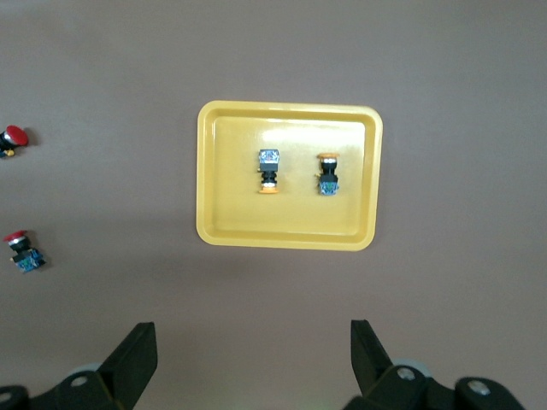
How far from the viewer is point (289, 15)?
597mm

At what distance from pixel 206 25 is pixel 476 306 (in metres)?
0.750

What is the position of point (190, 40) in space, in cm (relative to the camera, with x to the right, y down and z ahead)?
(-15.8, -30.6, 60.7)

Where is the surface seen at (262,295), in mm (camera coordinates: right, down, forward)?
(-25, 179, 660)

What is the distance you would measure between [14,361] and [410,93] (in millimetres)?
963

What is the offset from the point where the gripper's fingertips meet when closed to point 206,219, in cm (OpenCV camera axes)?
(-12.0, -3.6, 46.4)

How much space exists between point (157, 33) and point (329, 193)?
43.3 centimetres

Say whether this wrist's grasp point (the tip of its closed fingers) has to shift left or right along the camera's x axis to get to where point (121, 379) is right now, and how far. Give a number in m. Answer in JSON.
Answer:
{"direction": "left", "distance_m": 0.044}

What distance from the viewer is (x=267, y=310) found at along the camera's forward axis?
66.3cm

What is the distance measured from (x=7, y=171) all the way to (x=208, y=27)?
0.481 m

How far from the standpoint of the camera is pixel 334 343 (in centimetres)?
66.8

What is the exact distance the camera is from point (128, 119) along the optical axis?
62.6 cm

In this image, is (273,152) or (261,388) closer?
(273,152)

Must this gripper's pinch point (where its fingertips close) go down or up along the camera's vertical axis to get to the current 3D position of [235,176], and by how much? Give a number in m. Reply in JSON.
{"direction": "up", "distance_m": 0.117}

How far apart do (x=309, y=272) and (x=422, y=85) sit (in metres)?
0.411

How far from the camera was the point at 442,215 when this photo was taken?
633 millimetres

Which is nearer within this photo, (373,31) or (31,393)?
(373,31)

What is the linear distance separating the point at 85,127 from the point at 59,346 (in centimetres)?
45.5

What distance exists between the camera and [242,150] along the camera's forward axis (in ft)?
2.063

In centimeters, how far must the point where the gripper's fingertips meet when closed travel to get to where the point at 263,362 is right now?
57.6

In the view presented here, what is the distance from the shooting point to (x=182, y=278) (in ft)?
2.164

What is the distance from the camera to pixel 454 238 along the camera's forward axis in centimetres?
63.8

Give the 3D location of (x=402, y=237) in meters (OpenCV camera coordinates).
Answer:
(0.247, 0.060, 0.640)

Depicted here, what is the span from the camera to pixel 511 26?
590 mm

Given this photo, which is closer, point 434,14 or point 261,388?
point 434,14
